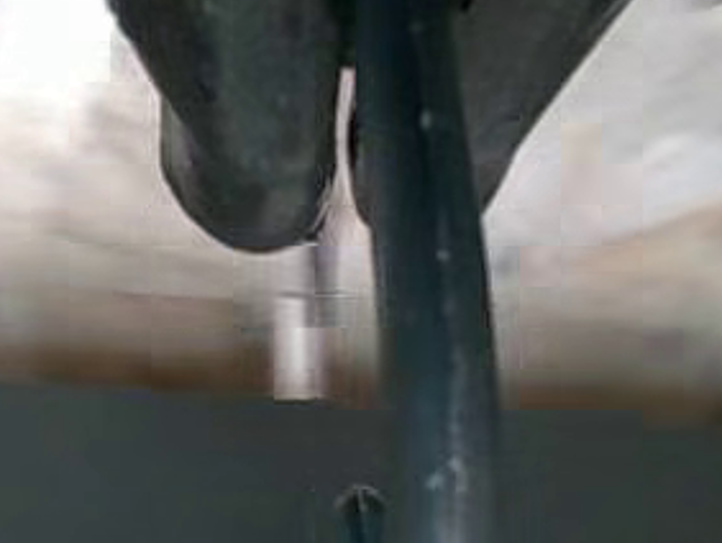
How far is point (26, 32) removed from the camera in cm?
95.4

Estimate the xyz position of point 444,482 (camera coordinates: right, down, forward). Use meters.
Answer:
(0.004, 0.012, 0.056)

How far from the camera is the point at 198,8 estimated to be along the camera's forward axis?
0.065 meters

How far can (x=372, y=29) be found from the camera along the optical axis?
2.41 inches

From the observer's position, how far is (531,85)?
0.248 feet

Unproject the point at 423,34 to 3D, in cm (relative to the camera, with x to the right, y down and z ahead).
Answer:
(0.4, -1.4, 6.0)

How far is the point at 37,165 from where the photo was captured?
1077 millimetres

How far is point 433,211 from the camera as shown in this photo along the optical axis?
0.188 feet

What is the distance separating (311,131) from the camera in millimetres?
80

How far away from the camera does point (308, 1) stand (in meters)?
0.066

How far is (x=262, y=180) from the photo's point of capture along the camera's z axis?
0.087 m

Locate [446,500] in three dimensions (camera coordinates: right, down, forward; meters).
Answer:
(0.005, 0.013, 0.057)
